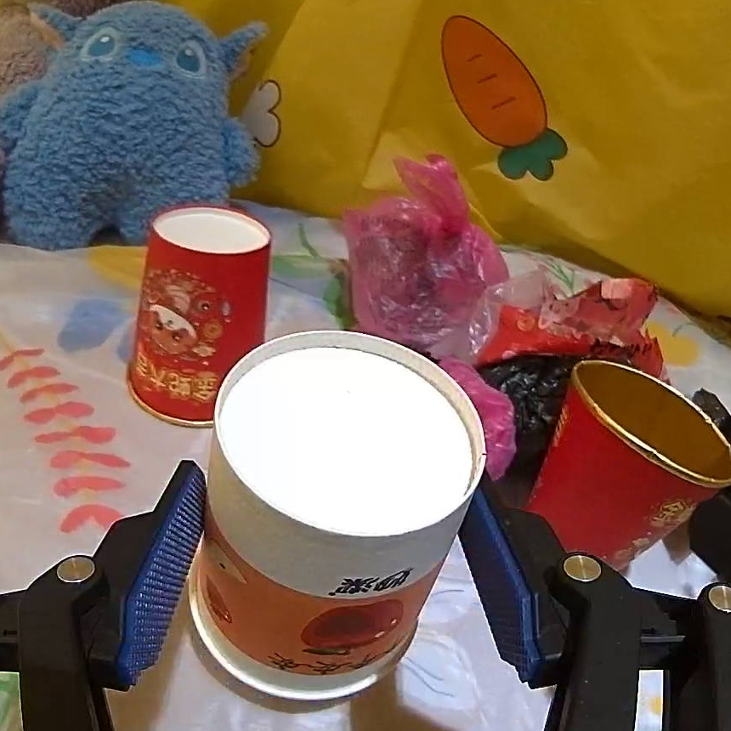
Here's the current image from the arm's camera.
Input: To widen the gap between the red wrapper and the inverted red cup by moving only the red wrapper, should it be shoved right or left in the image?
(A) left
(B) right
Output: B
Input: Were the wrist camera rolled upside down about its lens axis, would the red wrapper show up to the left or right of the inverted red cup?
(A) left
(B) right
Output: A
Input: After turning the picture upside down, would the blue plush end up nearer the bottom edge than the red wrapper?
(A) no
(B) yes
Output: B
